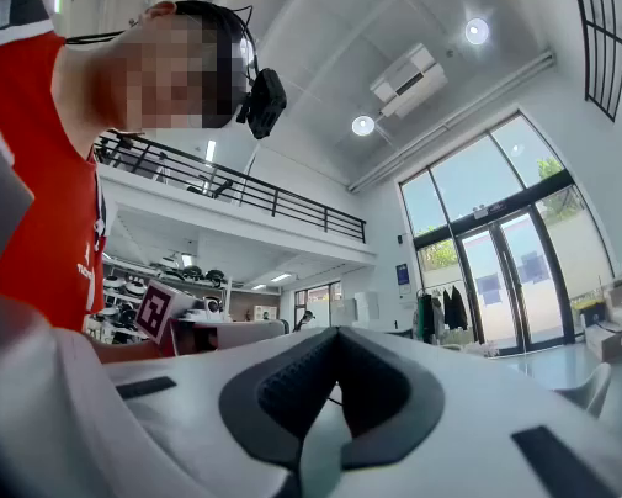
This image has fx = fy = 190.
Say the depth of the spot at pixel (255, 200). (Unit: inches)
135.7
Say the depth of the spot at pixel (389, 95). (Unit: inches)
102.9
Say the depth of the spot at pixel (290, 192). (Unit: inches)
143.1
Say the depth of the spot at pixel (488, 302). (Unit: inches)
87.3
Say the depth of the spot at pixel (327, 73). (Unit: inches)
112.9
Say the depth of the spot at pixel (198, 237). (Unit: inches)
125.7
